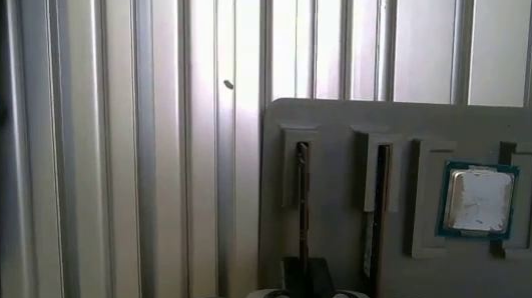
<question>Can I get the width of the square processor? In cm, please. Number only.</question>
<answer>3.5</answer>
<question>depth of the square processor
In cm, please. Number only.</question>
<answer>18.5</answer>
